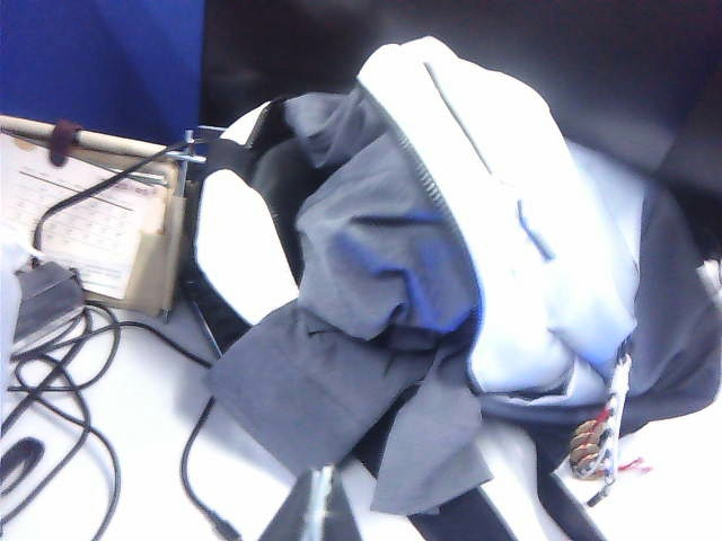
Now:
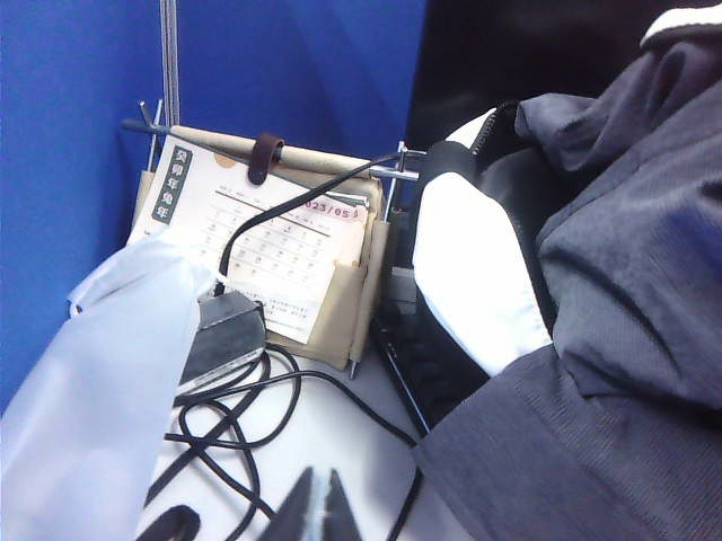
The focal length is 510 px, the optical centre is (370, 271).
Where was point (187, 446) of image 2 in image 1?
[26, 394]
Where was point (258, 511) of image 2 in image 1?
[91, 433]
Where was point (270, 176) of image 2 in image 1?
[70, 159]
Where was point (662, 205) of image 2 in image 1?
[335, 226]
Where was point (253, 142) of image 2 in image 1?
[52, 127]
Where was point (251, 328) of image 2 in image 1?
[69, 293]
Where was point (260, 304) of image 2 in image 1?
[75, 272]
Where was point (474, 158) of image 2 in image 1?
[248, 151]
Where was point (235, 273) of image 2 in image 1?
[48, 244]
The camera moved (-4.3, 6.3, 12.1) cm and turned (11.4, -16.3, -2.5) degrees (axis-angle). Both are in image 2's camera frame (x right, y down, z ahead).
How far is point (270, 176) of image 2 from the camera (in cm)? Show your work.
In image 1: (70, 159)
Lens distortion: small
Without the rotation = (70, 159) rotated by (-11.4, 16.3, 2.5) degrees = (248, 261)
Shift in y = 261 - 176 = 85 px
Pixels from centre = 261 - 271 = -10 px
Depth = (focal length * move down - pixels from centre * move ahead) / shift = (510 * 6.3 - (-10) * 12.1) / 85 = (3213 - (-121)) / 85 = 3334 / 85 = 39.2 cm
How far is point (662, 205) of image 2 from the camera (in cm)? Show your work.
In image 1: (335, 226)
Lens distortion: small
Without the rotation = (335, 226) rotated by (-11.4, 16.3, 2.5) degrees = (482, 330)
Shift in x = 482 - 662 = -180 px
Pixels from centre = 482 - 370 = 112 px
Depth = (focal length * move right - pixels from centre * move ahead) / shift = (510 * (-4.3) - 112 * 12.1) / (-180) = (-2193 - 1355.2) / (-180) = -3548.2 / (-180) = 19.7 cm
